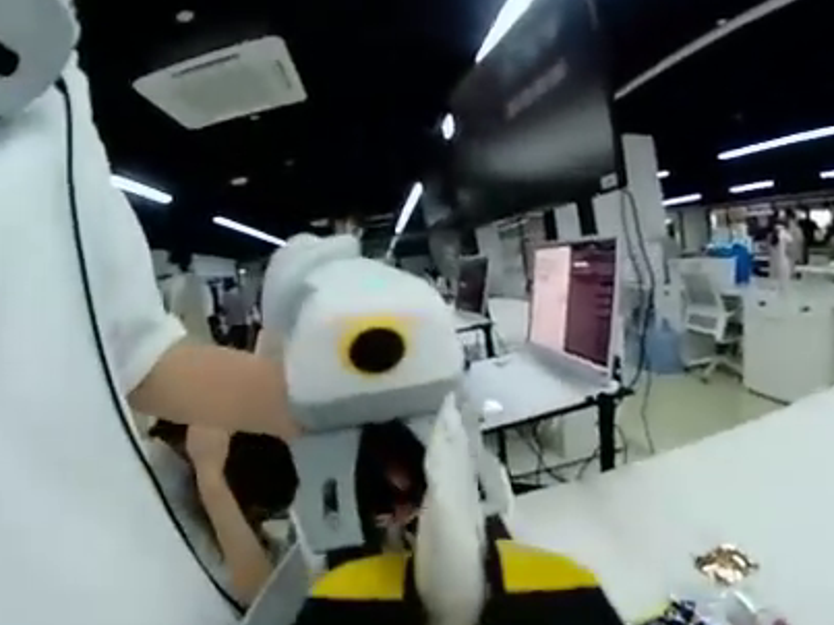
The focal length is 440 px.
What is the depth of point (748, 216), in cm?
426.3
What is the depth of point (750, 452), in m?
0.61
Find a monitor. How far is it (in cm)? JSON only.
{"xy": [574, 284], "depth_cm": 76.7}
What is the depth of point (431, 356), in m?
0.17
